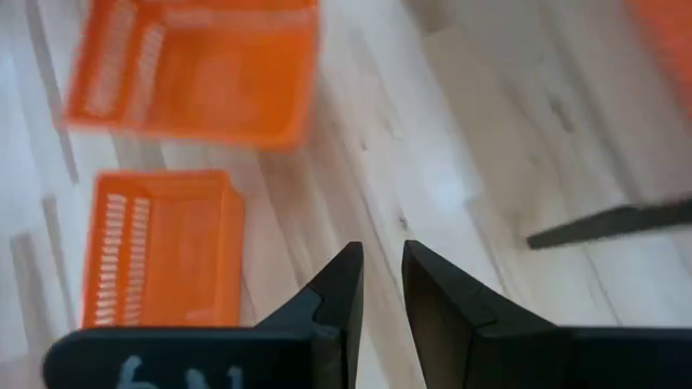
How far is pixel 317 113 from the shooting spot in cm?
32.9

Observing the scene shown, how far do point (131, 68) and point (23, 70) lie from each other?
15.6cm

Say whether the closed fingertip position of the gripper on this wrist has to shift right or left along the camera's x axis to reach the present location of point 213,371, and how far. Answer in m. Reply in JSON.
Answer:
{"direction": "left", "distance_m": 0.024}

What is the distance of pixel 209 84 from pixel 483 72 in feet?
0.853

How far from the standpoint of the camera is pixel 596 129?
29.4cm

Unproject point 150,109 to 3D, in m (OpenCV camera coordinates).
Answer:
(-0.199, -0.087, 0.347)

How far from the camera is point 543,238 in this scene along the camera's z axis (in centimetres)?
28.6

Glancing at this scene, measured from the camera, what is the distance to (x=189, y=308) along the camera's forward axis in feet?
1.027

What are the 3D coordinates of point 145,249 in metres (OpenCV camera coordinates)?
(-0.187, 0.047, 0.318)

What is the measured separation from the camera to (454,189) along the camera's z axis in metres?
0.302

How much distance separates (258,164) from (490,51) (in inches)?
9.29

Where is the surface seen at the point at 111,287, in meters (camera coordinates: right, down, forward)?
(-0.197, 0.075, 0.288)

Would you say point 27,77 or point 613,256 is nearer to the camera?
point 613,256

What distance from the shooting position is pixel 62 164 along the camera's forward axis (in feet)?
1.167

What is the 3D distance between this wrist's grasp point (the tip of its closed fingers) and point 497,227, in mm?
216

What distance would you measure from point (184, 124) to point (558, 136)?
1.119 feet

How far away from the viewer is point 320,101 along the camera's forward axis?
33.1 cm

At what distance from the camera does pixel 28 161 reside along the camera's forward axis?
0.362 meters

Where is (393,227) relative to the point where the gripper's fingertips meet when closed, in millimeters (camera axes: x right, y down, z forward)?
(26, 8, 194)

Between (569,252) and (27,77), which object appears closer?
(569,252)

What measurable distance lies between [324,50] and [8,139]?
0.349 meters

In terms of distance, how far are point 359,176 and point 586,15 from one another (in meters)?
0.248

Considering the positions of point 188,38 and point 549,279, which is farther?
point 188,38

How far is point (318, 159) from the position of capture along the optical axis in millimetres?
322

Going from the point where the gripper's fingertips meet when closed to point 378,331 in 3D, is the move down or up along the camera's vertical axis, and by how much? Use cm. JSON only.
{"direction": "down", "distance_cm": 9.4}
